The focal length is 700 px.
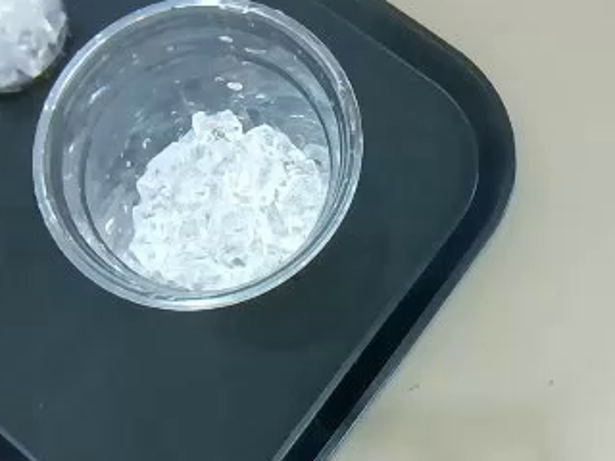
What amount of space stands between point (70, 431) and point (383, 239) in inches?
6.05

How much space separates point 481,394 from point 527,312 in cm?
3.9

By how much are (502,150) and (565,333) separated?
81mm

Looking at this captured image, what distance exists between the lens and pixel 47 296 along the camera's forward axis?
0.290 meters

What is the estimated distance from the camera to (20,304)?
29.1cm

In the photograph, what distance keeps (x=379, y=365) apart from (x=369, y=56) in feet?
0.440

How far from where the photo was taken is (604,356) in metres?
0.266

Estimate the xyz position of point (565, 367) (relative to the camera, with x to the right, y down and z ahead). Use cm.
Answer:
(10.4, 5.5, 26.6)

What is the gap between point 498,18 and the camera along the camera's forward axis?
1.003 feet

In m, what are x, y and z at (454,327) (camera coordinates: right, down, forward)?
(0.059, 0.039, 0.274)

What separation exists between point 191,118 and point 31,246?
91 millimetres

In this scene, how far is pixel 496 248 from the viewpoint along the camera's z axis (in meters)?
0.280

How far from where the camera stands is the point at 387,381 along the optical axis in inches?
10.64

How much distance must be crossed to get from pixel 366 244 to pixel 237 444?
96mm

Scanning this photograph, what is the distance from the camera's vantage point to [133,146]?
0.922 feet

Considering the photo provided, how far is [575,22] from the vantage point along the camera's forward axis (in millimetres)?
302

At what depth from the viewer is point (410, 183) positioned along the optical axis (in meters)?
0.288

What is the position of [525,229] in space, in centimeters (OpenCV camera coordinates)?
(9.0, -0.1, 28.1)
